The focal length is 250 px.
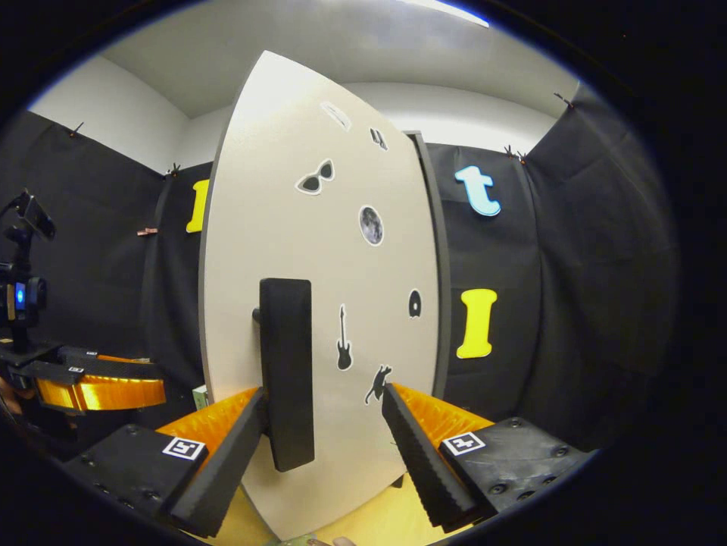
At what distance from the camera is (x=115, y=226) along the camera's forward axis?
0.578 metres

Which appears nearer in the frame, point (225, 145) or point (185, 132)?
point (225, 145)

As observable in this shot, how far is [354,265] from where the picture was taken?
0.690 feet

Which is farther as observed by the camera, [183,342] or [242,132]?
[183,342]

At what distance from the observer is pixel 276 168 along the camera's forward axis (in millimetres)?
154

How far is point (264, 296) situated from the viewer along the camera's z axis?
0.380 feet

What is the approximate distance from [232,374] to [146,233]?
3.678 feet

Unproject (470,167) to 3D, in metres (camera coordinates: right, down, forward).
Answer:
(0.483, -0.507, 0.886)

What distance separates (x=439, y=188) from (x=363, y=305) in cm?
83.7

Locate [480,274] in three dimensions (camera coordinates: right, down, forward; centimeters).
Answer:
(44.4, 0.2, 84.2)

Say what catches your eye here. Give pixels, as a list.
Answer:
- black upright handle [286, 372]

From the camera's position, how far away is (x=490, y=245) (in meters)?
0.850

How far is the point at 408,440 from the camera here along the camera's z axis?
89mm

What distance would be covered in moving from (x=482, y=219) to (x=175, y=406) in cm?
161.9

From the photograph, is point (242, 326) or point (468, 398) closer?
point (242, 326)

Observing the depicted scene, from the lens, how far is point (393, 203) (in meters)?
0.282

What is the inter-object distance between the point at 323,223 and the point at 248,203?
0.214 feet

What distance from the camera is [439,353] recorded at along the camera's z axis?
35.1cm
